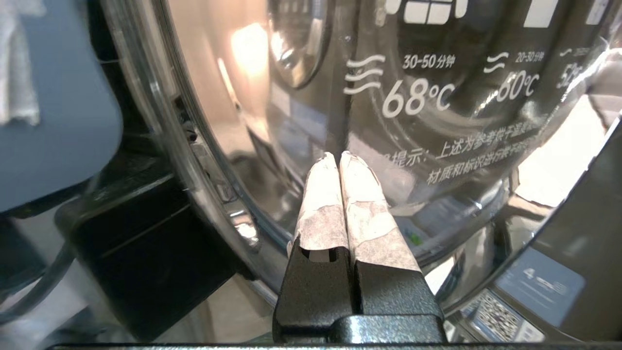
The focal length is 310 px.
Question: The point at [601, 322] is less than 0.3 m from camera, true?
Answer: No

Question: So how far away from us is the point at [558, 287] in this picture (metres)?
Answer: 0.420 m

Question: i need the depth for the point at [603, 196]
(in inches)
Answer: 14.2 in

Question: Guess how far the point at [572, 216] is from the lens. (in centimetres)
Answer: 39.2 cm

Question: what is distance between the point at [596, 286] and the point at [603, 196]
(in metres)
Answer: 0.116 m

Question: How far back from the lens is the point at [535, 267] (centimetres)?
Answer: 44.1 cm

